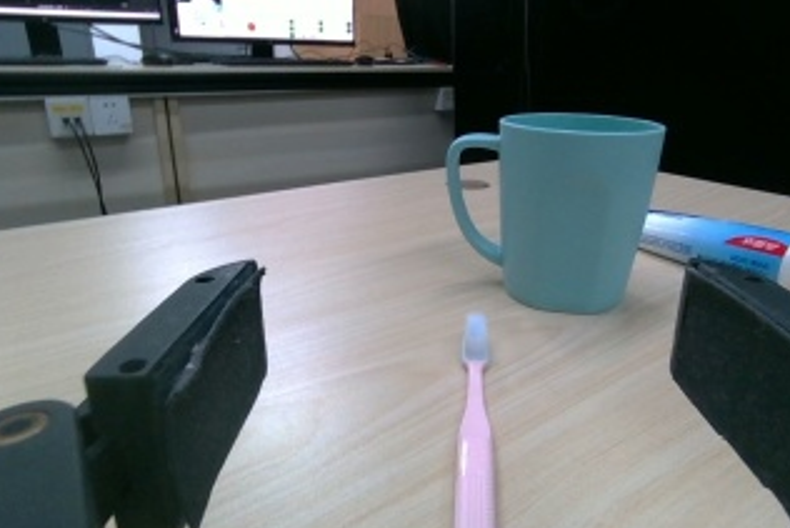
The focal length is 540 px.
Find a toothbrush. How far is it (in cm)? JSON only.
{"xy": [476, 484], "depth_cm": 17.7}
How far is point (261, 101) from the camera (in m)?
1.512
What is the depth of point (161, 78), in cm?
100.4
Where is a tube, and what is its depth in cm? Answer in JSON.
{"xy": [771, 251], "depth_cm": 31.9}
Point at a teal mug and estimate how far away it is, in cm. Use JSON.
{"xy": [578, 158], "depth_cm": 26.3}
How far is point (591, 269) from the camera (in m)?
0.288
